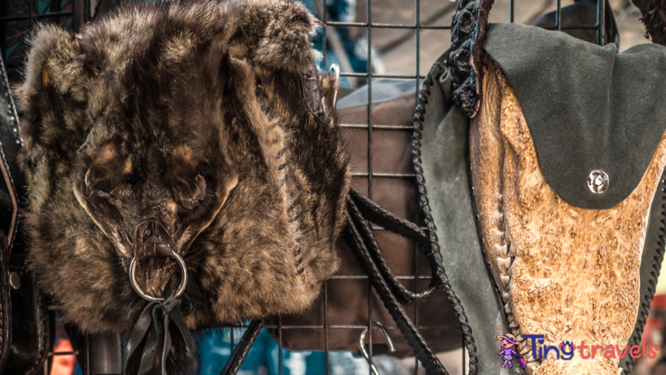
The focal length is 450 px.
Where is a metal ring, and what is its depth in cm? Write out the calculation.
Position in the image: (150, 297)
Endpoints: (130, 282), (186, 275)
Size in the image = √((186 - 130)² + (282 - 275)²) = 56 px
Real size ≈ 4.8 cm
Distance = focal length · real size / size in the image = 450 · 4.8 / 56 = 38.6 cm
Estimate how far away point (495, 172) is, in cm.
44.7
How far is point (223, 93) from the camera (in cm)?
40.3
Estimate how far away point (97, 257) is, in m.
0.402
